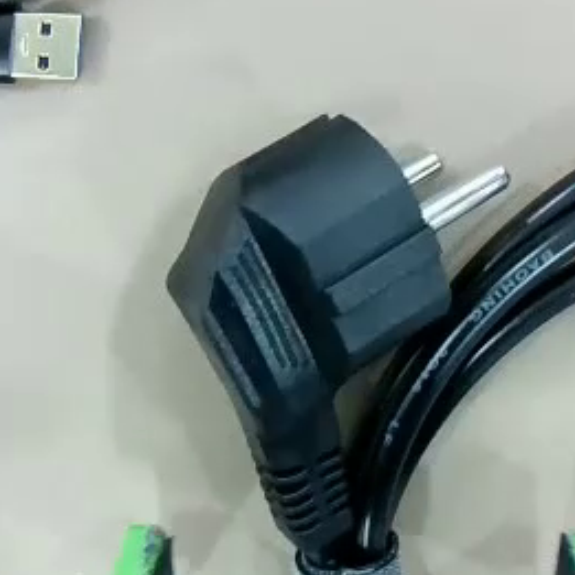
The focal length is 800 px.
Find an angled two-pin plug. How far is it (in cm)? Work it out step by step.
Pixel: (289, 291)
Opposite edges: (223, 382), (445, 279)
Size in the image = √((445 − 223)² + (382 − 279)²) = 245 px
Real size ≈ 3.7 cm
Depth = focal length × real size / size in the image = 800 × 3.7 / 245 = 12.1 cm
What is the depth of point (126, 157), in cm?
13.8
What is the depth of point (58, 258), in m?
0.14
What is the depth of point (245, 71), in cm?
13.4
